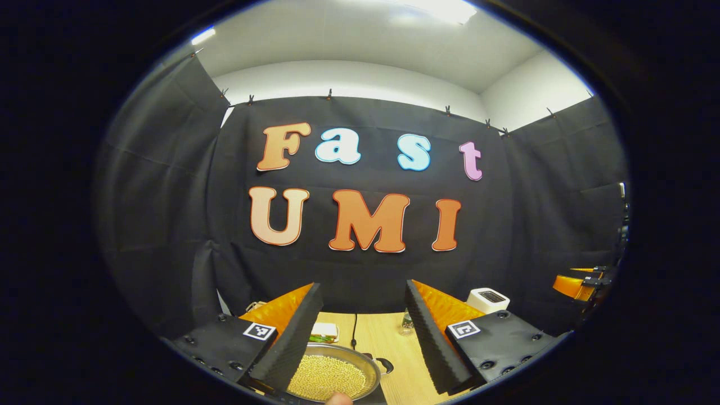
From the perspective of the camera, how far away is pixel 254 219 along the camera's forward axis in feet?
2.574

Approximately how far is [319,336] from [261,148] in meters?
1.027

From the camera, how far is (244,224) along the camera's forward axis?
782 millimetres

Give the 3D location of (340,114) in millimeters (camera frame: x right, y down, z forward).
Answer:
(-107, -563, 877)

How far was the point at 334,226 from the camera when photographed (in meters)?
0.819

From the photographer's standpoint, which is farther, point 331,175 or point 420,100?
point 420,100

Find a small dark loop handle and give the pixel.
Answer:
[386,365]

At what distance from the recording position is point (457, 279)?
0.815 meters

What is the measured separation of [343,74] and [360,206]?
114.3 cm

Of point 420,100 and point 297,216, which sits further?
point 420,100

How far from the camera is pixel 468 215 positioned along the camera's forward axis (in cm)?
85.1

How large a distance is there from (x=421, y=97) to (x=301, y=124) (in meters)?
0.905

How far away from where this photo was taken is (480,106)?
1.111 m

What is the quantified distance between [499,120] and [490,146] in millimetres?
473

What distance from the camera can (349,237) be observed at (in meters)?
0.811

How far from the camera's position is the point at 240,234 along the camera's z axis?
30.48 inches

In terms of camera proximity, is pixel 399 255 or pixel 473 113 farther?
pixel 473 113

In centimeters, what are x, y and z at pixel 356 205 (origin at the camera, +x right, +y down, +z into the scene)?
(-1.1, 0.4, 82.1)

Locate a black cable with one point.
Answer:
(353, 339)
